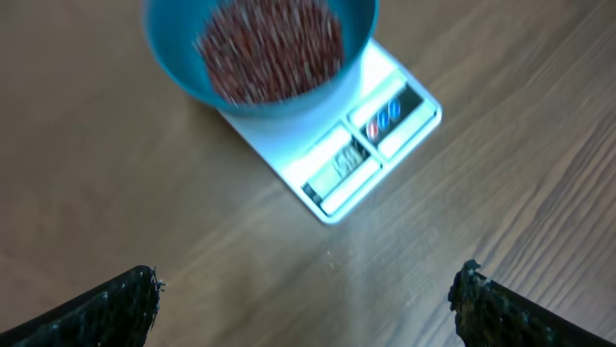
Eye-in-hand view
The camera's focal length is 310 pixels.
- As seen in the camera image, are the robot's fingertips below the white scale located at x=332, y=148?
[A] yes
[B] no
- A
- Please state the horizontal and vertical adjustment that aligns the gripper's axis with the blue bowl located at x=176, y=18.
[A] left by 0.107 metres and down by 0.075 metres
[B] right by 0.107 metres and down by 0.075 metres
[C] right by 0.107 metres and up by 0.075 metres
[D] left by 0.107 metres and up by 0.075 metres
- D
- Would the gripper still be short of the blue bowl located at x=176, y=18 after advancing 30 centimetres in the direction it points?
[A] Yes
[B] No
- B
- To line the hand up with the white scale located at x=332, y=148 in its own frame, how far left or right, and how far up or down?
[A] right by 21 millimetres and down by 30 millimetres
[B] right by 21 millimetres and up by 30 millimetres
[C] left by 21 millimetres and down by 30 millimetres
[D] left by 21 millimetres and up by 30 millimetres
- A
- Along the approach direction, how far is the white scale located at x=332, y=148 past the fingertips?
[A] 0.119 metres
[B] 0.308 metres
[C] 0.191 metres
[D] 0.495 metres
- C
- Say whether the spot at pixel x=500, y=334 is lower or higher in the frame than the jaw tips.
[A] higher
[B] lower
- B
